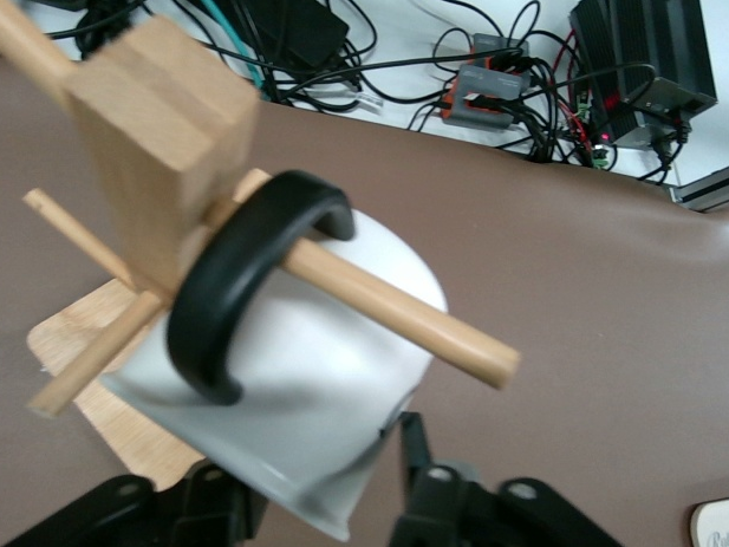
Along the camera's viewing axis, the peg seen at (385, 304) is 0.099 meters out.
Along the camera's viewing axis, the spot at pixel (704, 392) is 0.611 meters out.
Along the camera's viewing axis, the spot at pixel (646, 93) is 0.621 meters out.
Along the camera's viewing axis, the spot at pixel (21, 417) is 0.336 meters out.
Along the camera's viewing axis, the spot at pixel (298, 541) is 0.380 meters out.
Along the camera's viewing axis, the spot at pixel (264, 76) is 0.493 meters out.
